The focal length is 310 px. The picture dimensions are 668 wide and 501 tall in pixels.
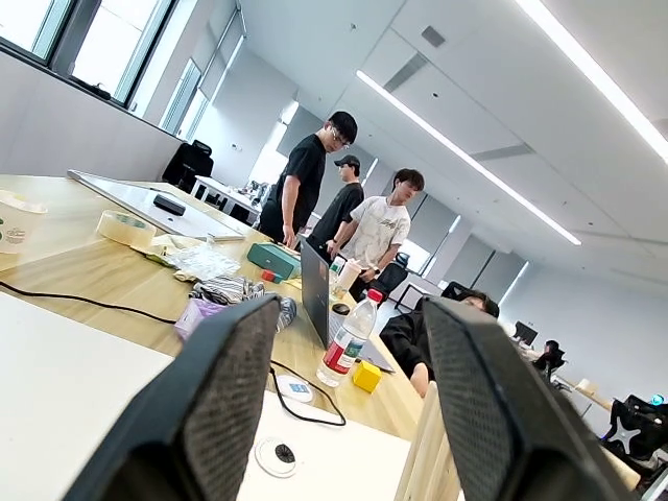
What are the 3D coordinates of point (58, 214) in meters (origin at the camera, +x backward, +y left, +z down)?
(-0.725, 0.658, -0.142)

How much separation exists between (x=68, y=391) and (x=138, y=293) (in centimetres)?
30.7

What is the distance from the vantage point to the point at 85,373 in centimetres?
35.6

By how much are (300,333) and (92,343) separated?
1.627 ft

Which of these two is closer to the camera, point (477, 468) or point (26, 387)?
point (477, 468)

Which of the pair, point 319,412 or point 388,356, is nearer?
point 319,412

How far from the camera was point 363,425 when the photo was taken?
598mm

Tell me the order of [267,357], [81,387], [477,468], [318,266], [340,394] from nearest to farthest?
1. [477,468]
2. [267,357]
3. [81,387]
4. [340,394]
5. [318,266]

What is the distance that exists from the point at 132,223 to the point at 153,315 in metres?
0.399

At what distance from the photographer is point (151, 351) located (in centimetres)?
44.8

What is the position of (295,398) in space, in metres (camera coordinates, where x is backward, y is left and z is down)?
(-0.544, 0.085, 0.210)

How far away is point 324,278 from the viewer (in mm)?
820

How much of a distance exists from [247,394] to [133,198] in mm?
1297

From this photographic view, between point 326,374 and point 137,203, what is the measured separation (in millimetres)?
927

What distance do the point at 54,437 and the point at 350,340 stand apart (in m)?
0.459

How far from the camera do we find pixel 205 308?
537 millimetres

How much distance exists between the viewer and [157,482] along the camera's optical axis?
5.0cm

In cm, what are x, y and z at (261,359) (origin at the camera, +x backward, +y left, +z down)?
(-8.6, 2.3, 2.3)

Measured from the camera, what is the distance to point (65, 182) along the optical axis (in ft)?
3.073

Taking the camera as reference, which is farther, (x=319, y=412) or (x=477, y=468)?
(x=319, y=412)

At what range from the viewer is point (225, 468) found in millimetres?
65

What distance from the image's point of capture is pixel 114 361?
39.6 centimetres

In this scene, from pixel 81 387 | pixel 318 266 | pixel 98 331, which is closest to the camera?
pixel 81 387
